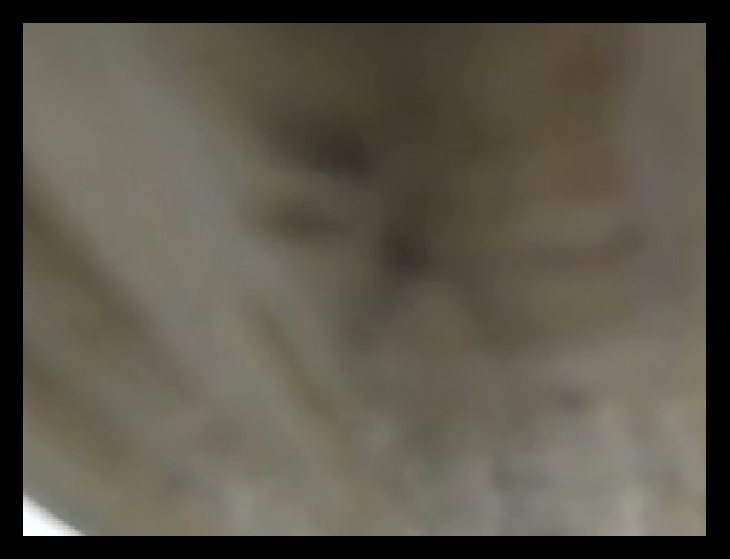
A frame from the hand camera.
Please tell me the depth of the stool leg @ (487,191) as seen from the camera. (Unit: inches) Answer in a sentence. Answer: The depth of the stool leg @ (487,191) is 1.9 in.
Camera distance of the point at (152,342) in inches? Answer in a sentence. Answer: Looking through the camera, the point at (152,342) is about 2.4 in away.
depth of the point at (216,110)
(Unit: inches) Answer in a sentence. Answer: Seen from the camera, the point at (216,110) lies at a depth of 2.1 in.
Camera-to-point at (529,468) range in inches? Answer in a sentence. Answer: The estimated depth of the point at (529,468) from the camera is 2.2 in.
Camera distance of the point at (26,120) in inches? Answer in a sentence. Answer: The point at (26,120) is at a depth of 2.3 in.
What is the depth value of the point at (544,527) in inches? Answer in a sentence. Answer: The picture puts the point at (544,527) at a depth of 2.3 in.
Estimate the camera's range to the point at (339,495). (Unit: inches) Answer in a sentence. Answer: From where the picture was taken, the point at (339,495) is about 2.4 in away.
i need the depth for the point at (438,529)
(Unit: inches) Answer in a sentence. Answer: Measured from the camera, the point at (438,529) is 2.4 in away.
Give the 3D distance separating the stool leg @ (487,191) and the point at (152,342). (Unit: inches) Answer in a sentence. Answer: The stool leg @ (487,191) and the point at (152,342) are 1.1 in apart.
